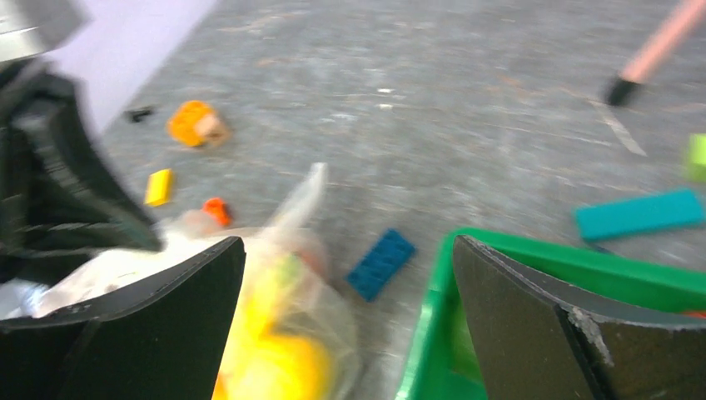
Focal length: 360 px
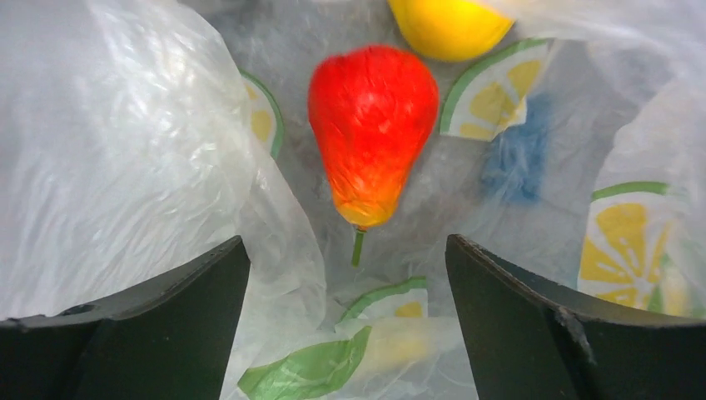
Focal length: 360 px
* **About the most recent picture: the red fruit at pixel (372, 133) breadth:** 6 centimetres
